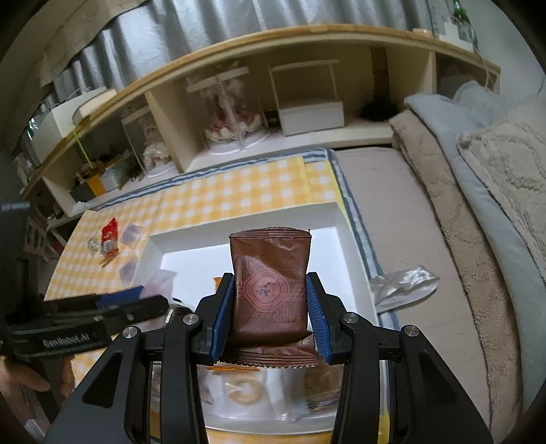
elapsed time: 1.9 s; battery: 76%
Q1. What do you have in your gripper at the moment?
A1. A shiny brown packet

Q2. Which is closest to the camera between the spot at pixel x=400, y=161 and the spot at pixel x=324, y=241? Tell me briefly.
A2. Going with the spot at pixel x=324, y=241.

Q3. Depth to the spot at pixel x=365, y=328, please. Measure in millimetres. Roughly is fine. Tell me briefly.
A3. 67 millimetres.

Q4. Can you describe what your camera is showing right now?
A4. A shiny brown packet is held above a white bin containing other packets, on a cloth-covered table beside a curved wooden shelf and a bed or sofa with blankets.

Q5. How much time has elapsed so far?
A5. 1.9 s

Q6. Would you say the spot at pixel x=307, y=138 is behind the spot at pixel x=438, y=191, depth-wise, from the camera's view? Return a boolean.
A6. True

Q7. In this picture, how far from the camera is the brown foil packet at x=270, y=290 in millimetres? Roughly is fine. Tell me briefly.
A7. 101 millimetres, roughly.

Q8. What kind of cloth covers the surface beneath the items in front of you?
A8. It is a yellow and white checked cloth with a blue striped border.

